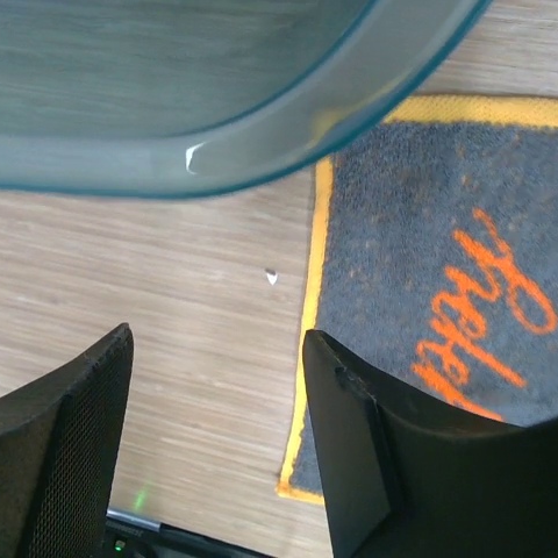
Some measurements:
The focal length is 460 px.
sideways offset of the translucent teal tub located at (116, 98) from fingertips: 0.042 m left
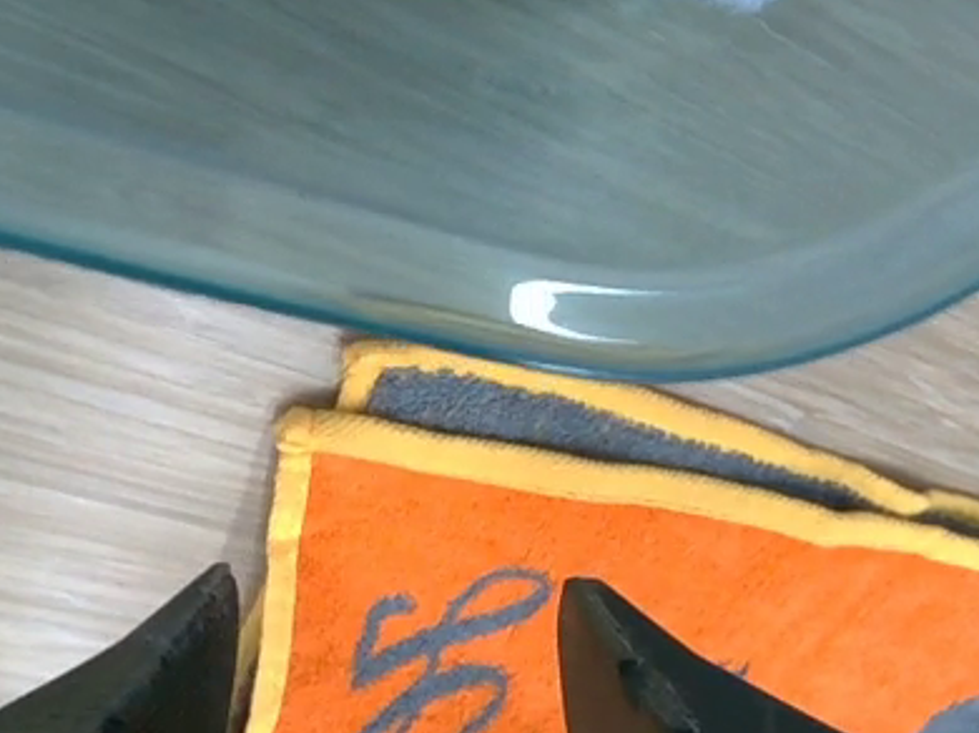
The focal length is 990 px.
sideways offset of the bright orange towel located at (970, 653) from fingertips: 0.173 m right
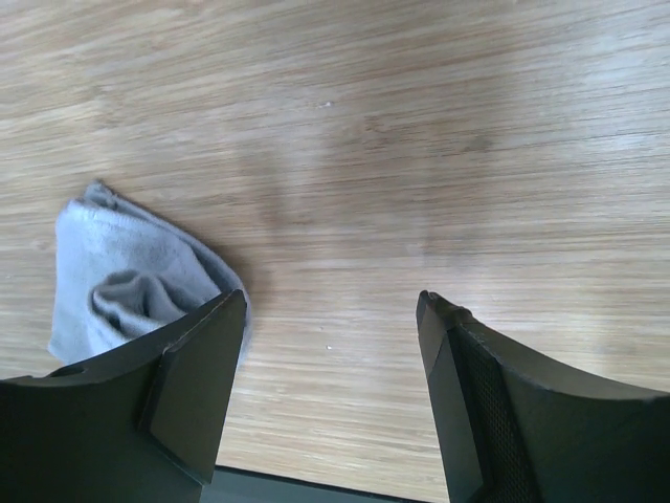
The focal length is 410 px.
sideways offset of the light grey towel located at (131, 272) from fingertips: 0.097 m left
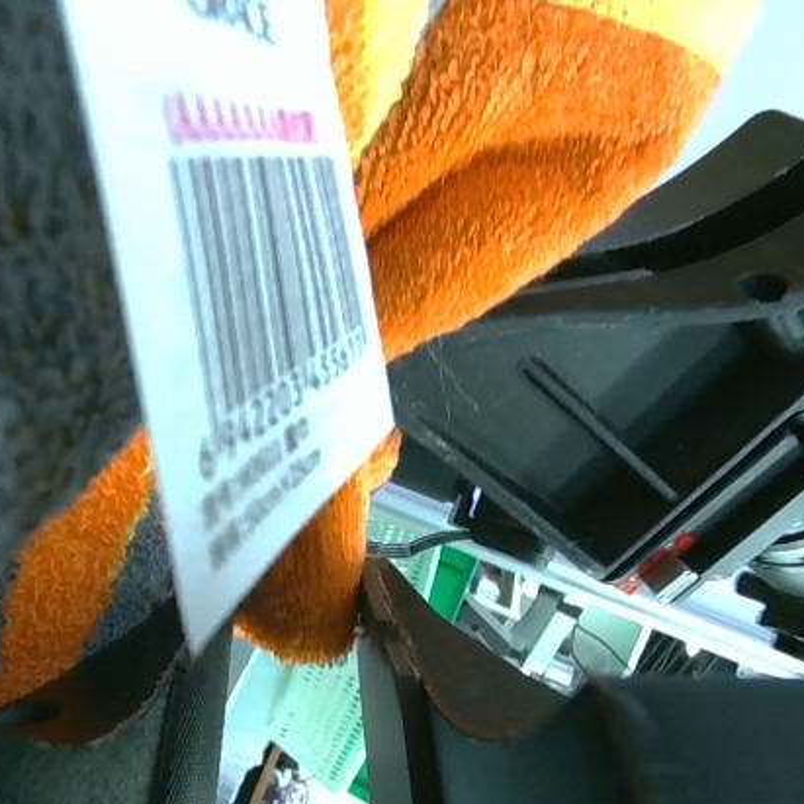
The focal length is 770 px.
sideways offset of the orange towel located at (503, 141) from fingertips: 0.031 m right
